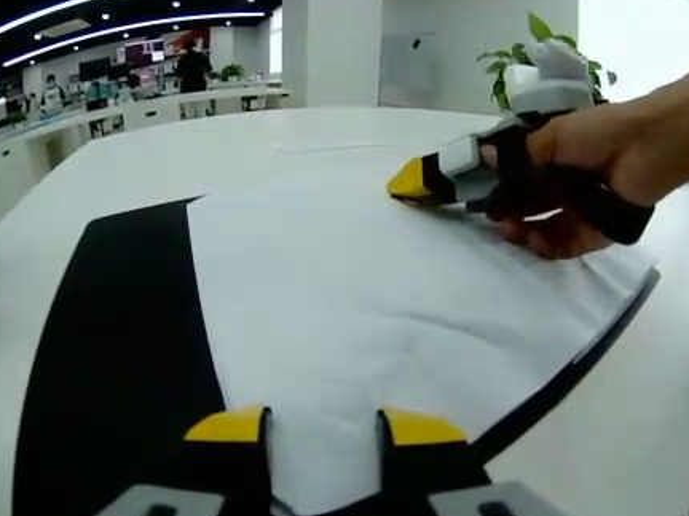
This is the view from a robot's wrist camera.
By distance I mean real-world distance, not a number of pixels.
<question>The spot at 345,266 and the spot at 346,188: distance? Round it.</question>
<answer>Around 14 centimetres, point to point.</answer>
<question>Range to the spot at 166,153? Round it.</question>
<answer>50 centimetres or so.</answer>
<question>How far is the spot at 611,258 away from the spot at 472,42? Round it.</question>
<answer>The distance is about 316 centimetres.</answer>
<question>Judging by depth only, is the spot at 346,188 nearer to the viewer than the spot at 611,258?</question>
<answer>no</answer>
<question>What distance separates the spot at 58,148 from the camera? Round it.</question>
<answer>Close to 200 centimetres.</answer>
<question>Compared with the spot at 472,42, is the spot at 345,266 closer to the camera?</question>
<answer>yes</answer>
